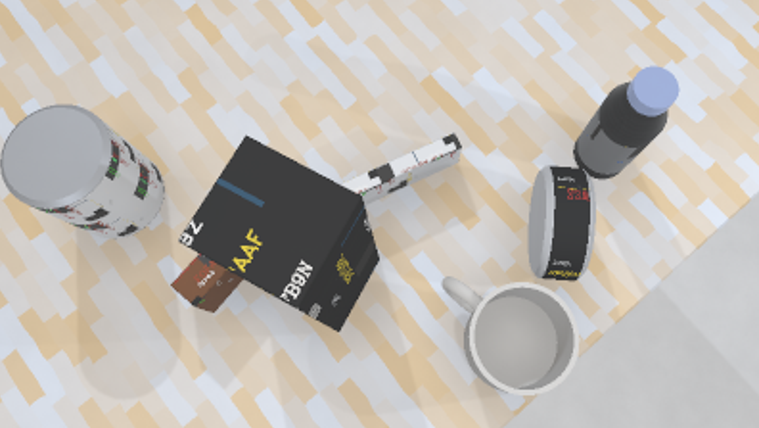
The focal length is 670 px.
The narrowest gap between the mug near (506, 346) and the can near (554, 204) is 0.9 cm.
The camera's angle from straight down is 14 degrees.
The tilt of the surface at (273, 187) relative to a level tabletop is 0 degrees.
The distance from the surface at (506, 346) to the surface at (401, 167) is 15.9 cm.
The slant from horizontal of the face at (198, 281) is 1 degree.
